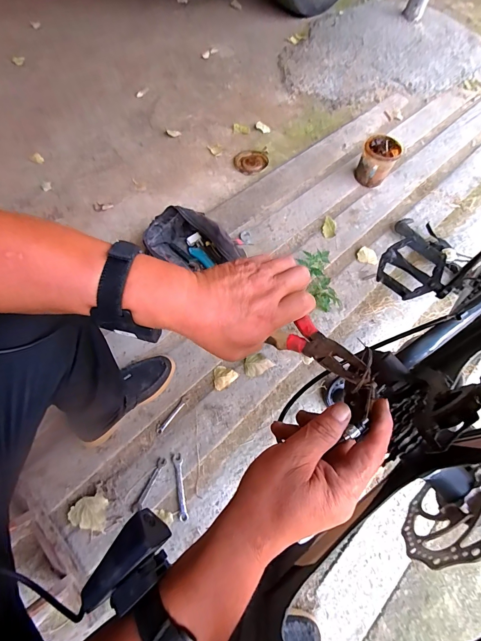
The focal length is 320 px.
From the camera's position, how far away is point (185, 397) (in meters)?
0.819

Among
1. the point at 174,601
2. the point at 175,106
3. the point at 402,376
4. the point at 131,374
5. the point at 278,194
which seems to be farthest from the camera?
the point at 175,106

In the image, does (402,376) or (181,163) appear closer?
(402,376)

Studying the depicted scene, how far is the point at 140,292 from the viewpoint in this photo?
283 mm

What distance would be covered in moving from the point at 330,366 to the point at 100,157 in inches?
52.36

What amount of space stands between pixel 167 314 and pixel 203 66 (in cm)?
166.1

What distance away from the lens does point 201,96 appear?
55.26 inches

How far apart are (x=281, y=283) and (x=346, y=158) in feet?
3.850

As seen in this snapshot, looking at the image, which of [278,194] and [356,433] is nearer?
[356,433]

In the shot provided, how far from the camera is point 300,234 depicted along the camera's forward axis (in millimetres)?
1091

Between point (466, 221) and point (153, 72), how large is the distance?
1397 millimetres

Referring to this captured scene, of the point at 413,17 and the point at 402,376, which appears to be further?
the point at 413,17

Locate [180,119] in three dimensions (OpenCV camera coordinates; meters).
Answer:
(-0.242, -0.814, 1.313)

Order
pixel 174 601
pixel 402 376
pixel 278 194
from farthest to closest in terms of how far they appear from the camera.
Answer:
pixel 278 194 → pixel 402 376 → pixel 174 601

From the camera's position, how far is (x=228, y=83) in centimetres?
146.2

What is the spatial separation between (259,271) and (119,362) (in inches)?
25.17

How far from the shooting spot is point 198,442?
2.510 feet

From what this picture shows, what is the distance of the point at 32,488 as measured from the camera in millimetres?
673

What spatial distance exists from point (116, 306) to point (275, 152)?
1.206 meters

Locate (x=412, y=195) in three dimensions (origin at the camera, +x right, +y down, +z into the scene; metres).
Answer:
(0.633, -0.460, 1.196)

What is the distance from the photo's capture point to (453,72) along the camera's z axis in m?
1.484

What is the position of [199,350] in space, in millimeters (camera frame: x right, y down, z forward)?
(-109, 82, 860)

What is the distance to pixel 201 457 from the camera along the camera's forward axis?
75.4 centimetres
